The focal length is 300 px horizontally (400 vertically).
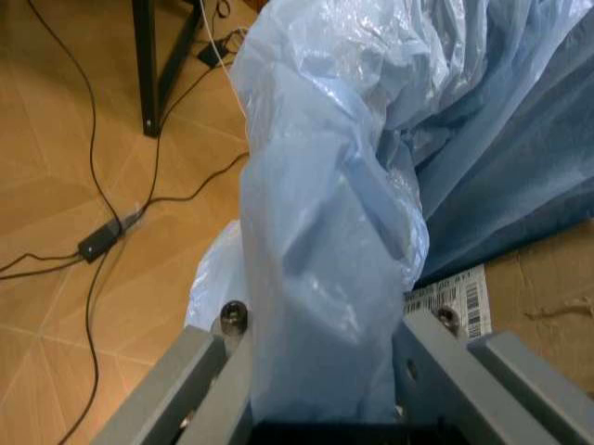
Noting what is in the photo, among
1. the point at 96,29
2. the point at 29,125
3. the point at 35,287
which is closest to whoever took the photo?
the point at 35,287

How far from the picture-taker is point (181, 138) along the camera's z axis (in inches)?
49.63

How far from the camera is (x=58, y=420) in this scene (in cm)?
74.3

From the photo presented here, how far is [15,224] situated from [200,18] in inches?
46.61

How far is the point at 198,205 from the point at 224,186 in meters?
0.12

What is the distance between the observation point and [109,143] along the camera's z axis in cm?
114.7

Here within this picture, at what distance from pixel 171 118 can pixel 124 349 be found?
29.77 inches

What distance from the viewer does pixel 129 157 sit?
1.14m

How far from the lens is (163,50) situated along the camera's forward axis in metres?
1.50

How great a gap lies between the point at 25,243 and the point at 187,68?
888mm

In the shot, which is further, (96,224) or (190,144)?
(190,144)

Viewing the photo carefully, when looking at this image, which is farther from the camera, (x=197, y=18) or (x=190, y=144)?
(x=197, y=18)

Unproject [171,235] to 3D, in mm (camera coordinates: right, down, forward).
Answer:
(-436, 24, 1050)

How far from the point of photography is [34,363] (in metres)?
0.78

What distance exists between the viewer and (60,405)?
755 millimetres

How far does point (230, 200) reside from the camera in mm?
1187

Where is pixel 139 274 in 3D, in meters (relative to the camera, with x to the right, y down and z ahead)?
(-0.499, 0.118, 0.957)

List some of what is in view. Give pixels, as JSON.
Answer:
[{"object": "light-blue bag", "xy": [326, 213]}]
